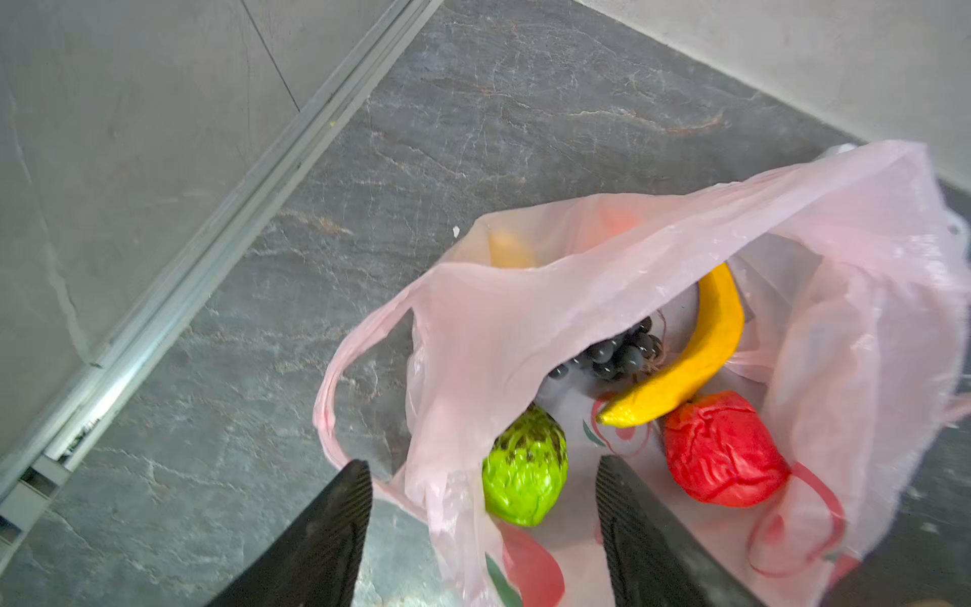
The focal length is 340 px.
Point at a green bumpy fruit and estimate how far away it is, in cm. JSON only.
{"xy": [527, 464], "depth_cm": 20.2}
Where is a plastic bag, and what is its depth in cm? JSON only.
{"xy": [831, 236], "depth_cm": 22.8}
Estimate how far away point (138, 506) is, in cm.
23.5
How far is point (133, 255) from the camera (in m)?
0.298
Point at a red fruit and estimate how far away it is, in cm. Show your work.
Pixel: (726, 464)
Endpoints: (676, 480), (765, 428)
Size in the image = sqrt((765 - 676)^2 + (480 - 428)^2) = 103 px
Real size: about 6.7 cm
Distance from the camera = focal length * real size / size in the image = 340 * 6.7 / 103 = 22.1 cm
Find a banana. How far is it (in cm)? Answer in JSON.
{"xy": [655, 397], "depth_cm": 24.9}
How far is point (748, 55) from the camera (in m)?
0.402
